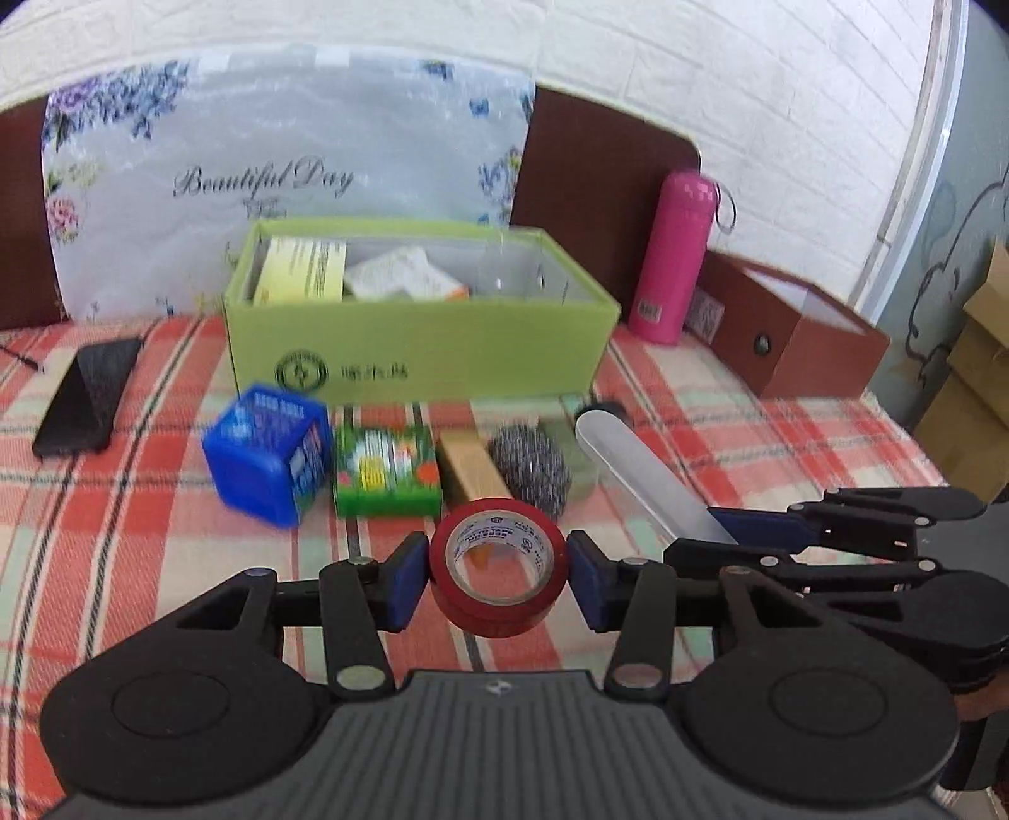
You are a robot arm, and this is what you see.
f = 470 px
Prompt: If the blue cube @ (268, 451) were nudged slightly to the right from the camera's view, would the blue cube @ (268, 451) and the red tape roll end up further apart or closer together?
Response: Closer together

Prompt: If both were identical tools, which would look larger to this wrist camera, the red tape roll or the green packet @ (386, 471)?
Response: The red tape roll

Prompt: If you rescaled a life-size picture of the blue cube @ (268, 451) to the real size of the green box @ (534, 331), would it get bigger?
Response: Yes

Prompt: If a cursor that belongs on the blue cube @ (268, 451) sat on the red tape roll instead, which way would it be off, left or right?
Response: Right

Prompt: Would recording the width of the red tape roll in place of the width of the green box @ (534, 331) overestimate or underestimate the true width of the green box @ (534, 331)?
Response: Underestimate

